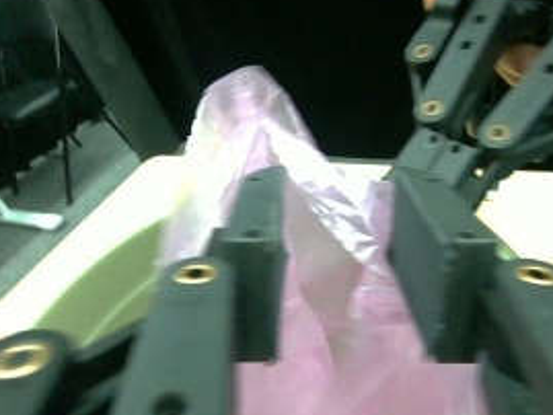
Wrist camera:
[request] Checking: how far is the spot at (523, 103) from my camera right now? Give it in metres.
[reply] Around 0.120 m
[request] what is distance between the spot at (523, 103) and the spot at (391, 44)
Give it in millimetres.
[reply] Around 1010 mm
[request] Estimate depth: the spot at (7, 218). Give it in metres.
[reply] Around 1.973 m
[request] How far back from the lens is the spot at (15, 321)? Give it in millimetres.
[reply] Around 514 mm
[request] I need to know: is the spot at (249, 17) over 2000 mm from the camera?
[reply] No
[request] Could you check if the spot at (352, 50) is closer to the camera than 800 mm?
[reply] No
